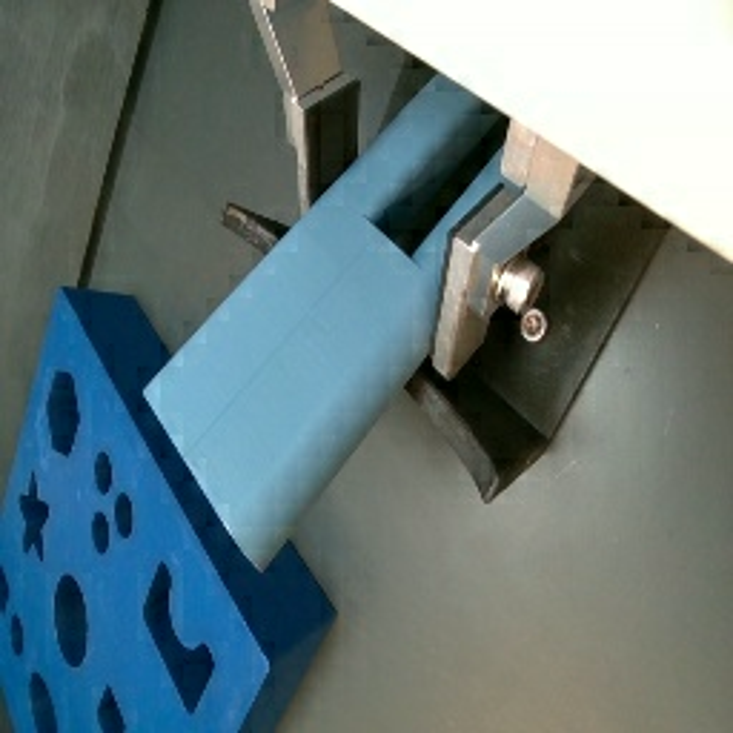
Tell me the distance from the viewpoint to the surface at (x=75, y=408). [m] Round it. 0.31 m
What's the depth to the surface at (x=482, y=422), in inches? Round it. 5 in
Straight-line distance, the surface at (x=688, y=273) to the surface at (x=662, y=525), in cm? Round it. 7 cm
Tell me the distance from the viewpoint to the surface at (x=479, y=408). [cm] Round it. 15 cm
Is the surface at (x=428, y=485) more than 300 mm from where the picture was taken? Nope
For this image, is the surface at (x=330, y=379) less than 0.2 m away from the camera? Yep
